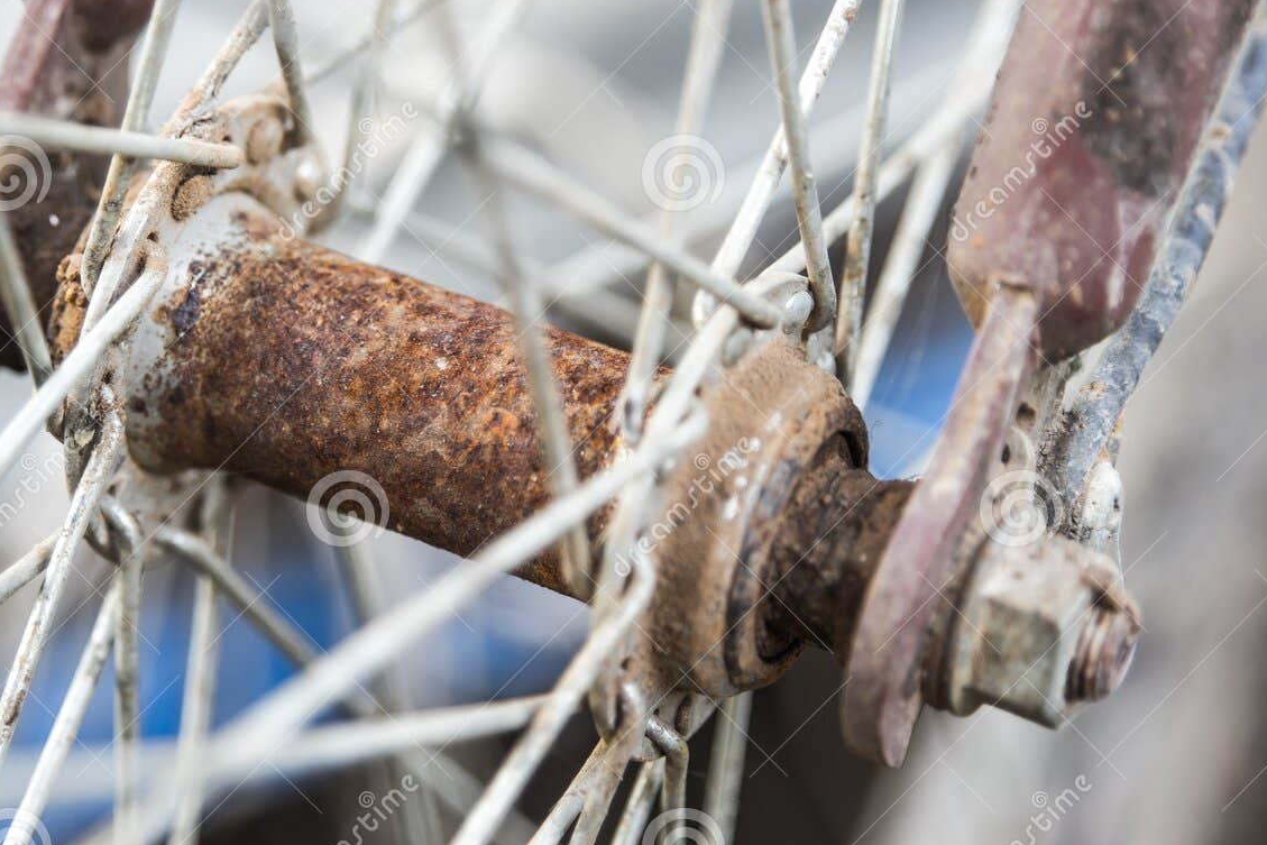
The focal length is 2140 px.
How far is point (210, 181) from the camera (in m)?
0.215
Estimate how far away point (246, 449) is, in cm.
21.4
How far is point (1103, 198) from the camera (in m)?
0.183
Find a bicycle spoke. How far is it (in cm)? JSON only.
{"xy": [687, 128], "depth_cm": 18.0}
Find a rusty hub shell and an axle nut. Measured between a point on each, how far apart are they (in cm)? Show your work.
Rusty hub shell: at (474, 444), depth ≈ 20.1 cm
Axle nut: at (1037, 633), depth ≈ 17.8 cm
Difference across the image ≈ 5.0 cm
Depth difference = 20.1 - 17.8 = 2.3 cm
Straight-line distance = sqrt(difference across the image^2 + depth difference^2) = sqrt(5.0^2 + 2.3^2) = 5.5 cm
